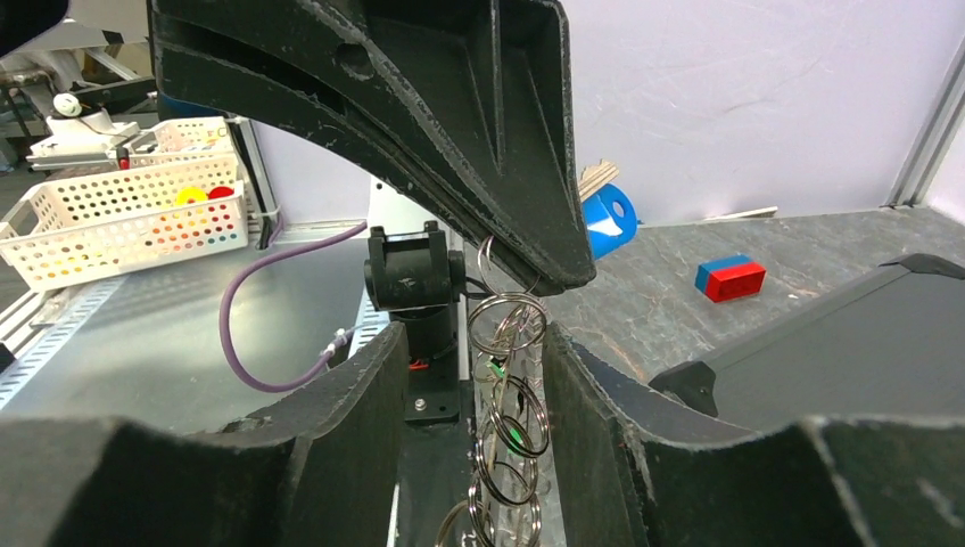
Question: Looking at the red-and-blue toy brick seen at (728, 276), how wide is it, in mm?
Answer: 46 mm.

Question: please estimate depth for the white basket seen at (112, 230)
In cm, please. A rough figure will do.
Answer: 64 cm.

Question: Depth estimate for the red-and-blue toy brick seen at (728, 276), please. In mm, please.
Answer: 559 mm.

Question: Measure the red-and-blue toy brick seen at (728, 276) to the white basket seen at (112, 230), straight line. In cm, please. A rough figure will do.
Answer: 78 cm.

